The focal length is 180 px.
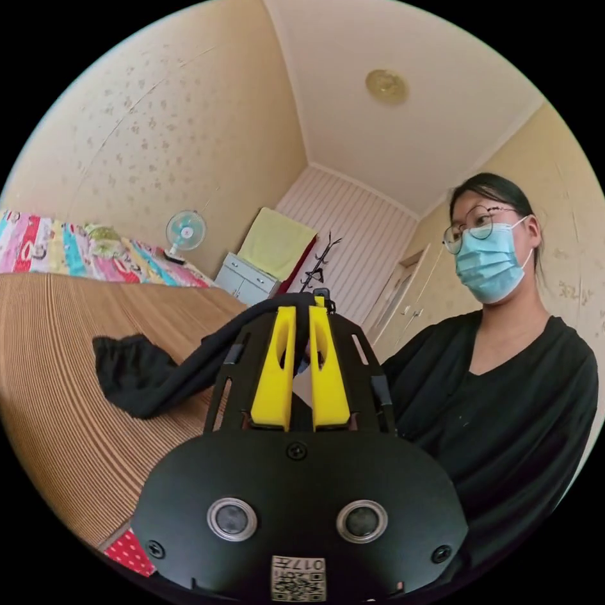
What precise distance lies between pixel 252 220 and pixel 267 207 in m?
0.377

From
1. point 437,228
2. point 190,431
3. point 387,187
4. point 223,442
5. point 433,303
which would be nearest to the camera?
point 223,442

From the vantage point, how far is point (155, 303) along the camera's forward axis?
25.92 inches

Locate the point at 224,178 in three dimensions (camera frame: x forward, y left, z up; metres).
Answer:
(1.583, 0.842, 1.333)

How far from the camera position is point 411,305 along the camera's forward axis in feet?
4.799

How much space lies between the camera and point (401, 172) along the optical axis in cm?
193.9

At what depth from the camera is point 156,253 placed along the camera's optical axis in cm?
119.4

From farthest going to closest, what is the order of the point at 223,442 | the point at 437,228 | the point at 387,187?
the point at 387,187, the point at 437,228, the point at 223,442

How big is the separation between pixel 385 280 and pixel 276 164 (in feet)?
7.769

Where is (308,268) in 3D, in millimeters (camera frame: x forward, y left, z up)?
(2677, -94, 508)

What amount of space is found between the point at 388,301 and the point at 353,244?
1.035m

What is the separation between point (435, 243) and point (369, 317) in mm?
1415

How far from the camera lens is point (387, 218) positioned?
8.763 ft

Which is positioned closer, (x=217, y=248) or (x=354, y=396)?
(x=354, y=396)

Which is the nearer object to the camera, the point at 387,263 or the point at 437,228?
the point at 437,228

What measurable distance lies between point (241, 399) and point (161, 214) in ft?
5.979

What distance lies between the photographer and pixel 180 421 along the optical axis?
296mm

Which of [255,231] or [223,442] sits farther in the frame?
[255,231]

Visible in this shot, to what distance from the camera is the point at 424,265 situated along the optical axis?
1.611 metres

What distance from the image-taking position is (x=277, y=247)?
2.441m

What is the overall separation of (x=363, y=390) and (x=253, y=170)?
2530 millimetres

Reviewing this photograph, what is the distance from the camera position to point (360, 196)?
2708 millimetres

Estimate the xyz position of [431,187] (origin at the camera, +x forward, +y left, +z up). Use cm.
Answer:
(183.6, -178.3, 162.4)
